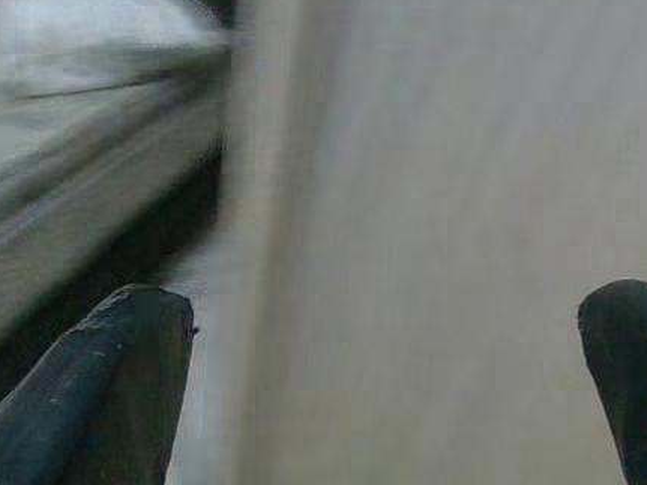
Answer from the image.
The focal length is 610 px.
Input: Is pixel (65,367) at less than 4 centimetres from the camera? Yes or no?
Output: no
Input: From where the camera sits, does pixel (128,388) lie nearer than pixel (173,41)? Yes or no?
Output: yes
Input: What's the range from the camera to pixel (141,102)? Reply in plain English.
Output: The z-distance from the camera to pixel (141,102) is 103.2 centimetres.
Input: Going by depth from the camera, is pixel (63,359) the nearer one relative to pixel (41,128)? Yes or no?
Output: yes
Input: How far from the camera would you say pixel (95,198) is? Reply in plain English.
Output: From the lens, pixel (95,198) is about 94.8 centimetres away.
